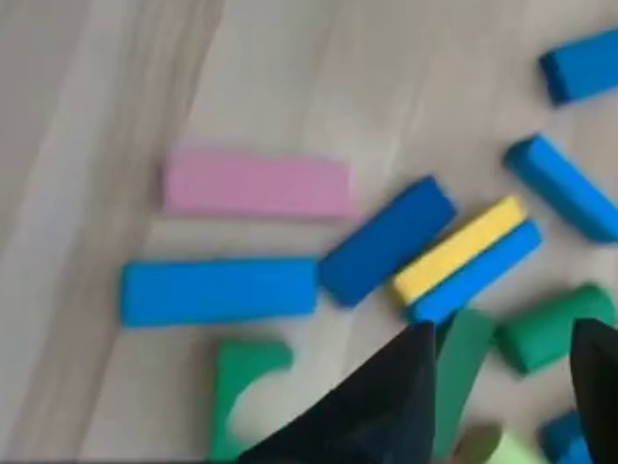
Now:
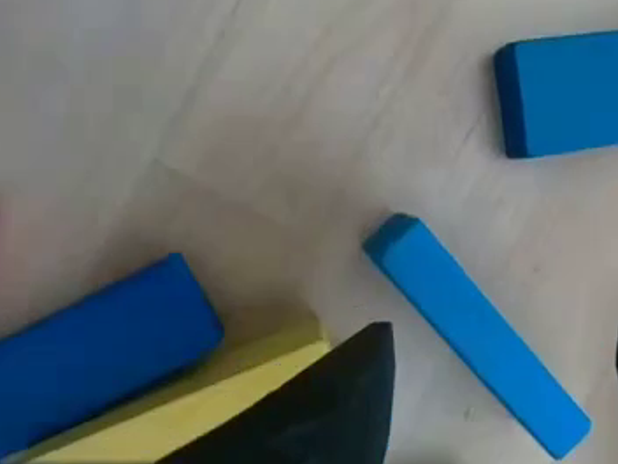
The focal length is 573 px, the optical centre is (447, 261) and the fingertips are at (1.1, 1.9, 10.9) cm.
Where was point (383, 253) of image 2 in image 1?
[523, 158]
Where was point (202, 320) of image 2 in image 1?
[450, 203]
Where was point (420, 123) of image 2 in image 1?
[513, 97]
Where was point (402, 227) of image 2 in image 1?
[527, 145]
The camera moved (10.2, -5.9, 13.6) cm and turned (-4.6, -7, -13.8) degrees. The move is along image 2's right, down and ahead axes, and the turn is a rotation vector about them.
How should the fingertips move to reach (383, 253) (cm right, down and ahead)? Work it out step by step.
In image 1: (523, 158)
Lens distortion: small
Corrected for the turn = (523, 158) rotated by (4.6, 7, 13.8) degrees = (626, 137)
Shift in x = 626 - 383 = 243 px
Pixels from centre = 626 - 447 = 179 px
Depth = (focal length * move right - pixels from centre * move ahead) / shift = (573 * 10.2 - 179 * 13.6) / 243 = (5844.6 - 2434.4) / 243 = 3410.2 / 243 = 14.0 cm
Right of the camera = (x - centre x) * depth / focal length = (383 - 447) * 14.0 / 573 = -1.6 cm
Down from the camera = (y - centre y) * depth / focal length = (253 - 261) * 14.0 / 573 = -0.2 cm
From the fingertips = (right, down, depth) - fingertips = (-1.6, -0.2, 14.0) - (1.1, 1.9, 10.9) = (-2.7, -2.1, 3.1) cm
Between the fingers? no
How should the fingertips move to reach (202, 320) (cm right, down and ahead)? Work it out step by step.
In image 1: (450, 203)
Lens distortion: small
Corrected for the turn = (450, 203) rotated by (4.6, 7, 13.8) degrees = (540, 167)
Shift in x = 540 - 202 = 338 px
Pixels from centre = 540 - 447 = 93 px
Depth = (focal length * move right - pixels from centre * move ahead) / shift = (573 * 10.2 - 93 * 13.6) / 338 = (5844.6 - 1264.8) / 338 = 4579.8 / 338 = 13.5 cm
Right of the camera = (x - centre x) * depth / focal length = (202 - 447) * 13.5 / 573 = -5.8 cm
Down from the camera = (y - centre y) * depth / focal length = (320 - 261) * 13.5 / 573 = 1.4 cm
From the fingertips = (right, down, depth) - fingertips = (-5.8, 1.4, 13.5) - (1.1, 1.9, 10.9) = (-6.9, -0.5, 2.6) cm
Between the fingers? no
